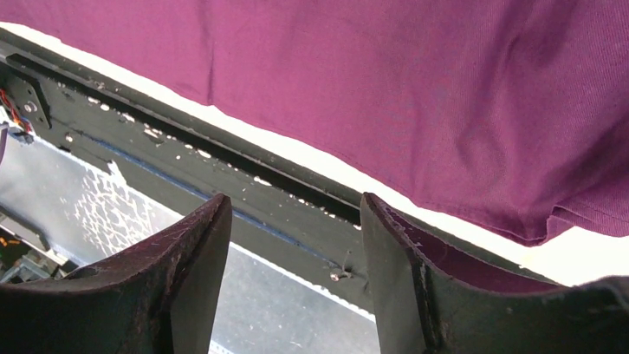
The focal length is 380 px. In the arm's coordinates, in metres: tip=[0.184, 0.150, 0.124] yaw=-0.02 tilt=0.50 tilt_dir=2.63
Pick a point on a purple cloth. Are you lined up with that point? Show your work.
Purple cloth: at (459, 59)
Going straight down, the gripper lands at: (376, 84)
Offset right in the picture ~ 0.042 m
Offset up in the picture ~ 0.026 m
Picture right, in the arm's axes = (cos(yaw), sin(yaw)) = (cos(-0.02), sin(-0.02)) = (1.000, -0.020)
Picture up, in the arm's axes = (-sin(yaw), cos(yaw)) = (0.020, 1.000)
Move = offset right * picture right + offset up * picture up = 0.042 * (1.000, -0.020) + 0.026 * (0.020, 1.000) = (0.043, 0.025) m
New position = tip + move = (0.184, 0.150) + (0.043, 0.025) = (0.227, 0.175) m
Distance to move = sqrt(0.043**2 + 0.025**2) = 0.050 m
Lined up (within 0.02 m)? 0.050 >= 0.02, so no
